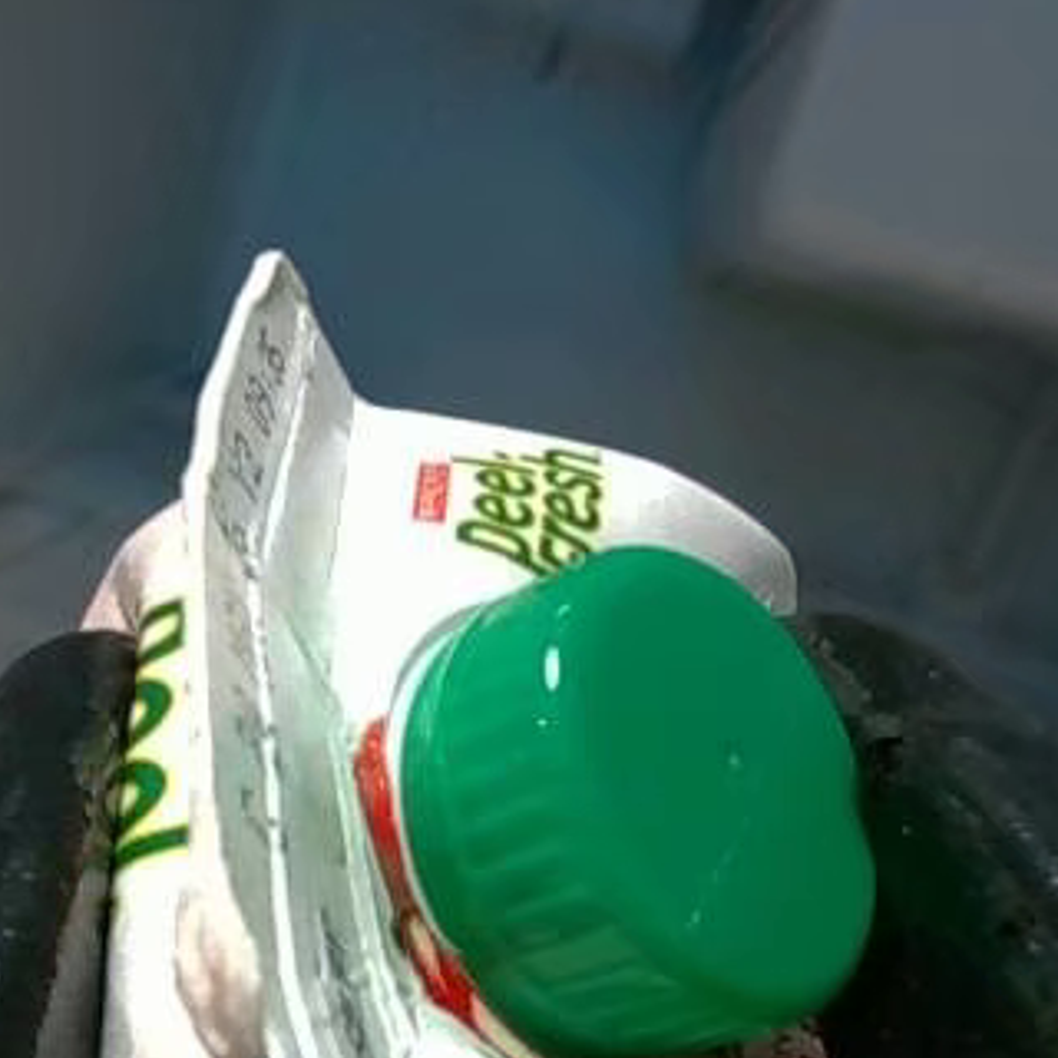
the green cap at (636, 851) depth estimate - 68 mm
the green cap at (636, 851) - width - 26 mm
